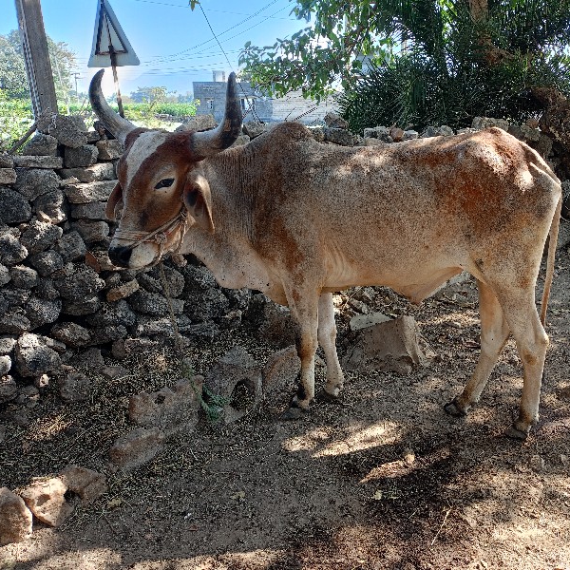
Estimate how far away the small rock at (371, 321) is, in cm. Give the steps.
Endpoints: (349, 329), (387, 316)
Real span ≈ 32.8 cm
Span in the image = √((387 - 349)² + (329 - 316)²) = 40 px
Focal length ≈ 570 px
Depth = focal length · real span / span in the image = 570 · 32.8 / 40 = 467.4 cm
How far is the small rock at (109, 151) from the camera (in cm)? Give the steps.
Endpoints: (95, 145), (122, 145)
Real span ≈ 19.3 cm
Span in the image = 122 - 95 = 27 px
Depth = focal length · real span / span in the image = 570 · 19.3 / 27 = 407.4 cm
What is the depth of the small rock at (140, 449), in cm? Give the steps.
Endpoints: (109, 464), (164, 434)
Real span ≈ 34.3 cm
Span in the image = √((164 - 109)² + (464 - 434)²) = 63 px
Depth = focal length · real span / span in the image = 570 · 34.3 / 63 = 310.3 cm
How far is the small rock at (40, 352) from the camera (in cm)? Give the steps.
Endpoints: (13, 356), (59, 356)
Real span ≈ 29.2 cm
Span in the image = 59 - 13 = 46 px
Depth = focal length · real span / span in the image = 570 · 29.2 / 46 = 361.8 cm
